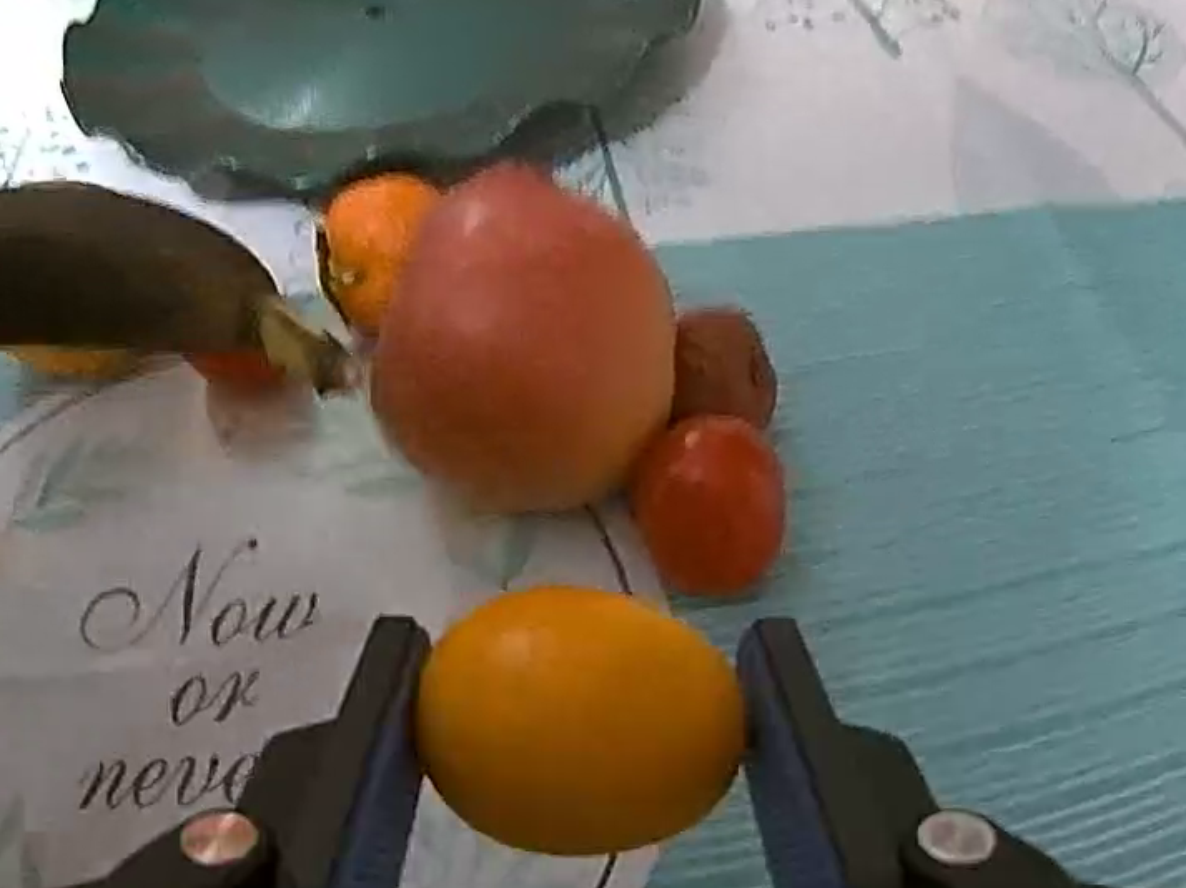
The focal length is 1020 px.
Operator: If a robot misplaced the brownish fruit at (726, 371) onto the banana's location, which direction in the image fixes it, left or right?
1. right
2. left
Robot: 1.
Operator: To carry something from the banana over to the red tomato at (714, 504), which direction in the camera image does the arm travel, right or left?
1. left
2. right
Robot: 2.
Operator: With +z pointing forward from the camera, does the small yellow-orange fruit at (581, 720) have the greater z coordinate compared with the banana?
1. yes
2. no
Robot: 2.
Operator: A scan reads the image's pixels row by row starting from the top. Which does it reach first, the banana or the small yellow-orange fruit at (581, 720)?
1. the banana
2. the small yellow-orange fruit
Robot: 1.
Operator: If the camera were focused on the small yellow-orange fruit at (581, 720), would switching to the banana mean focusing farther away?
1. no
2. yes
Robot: 2.
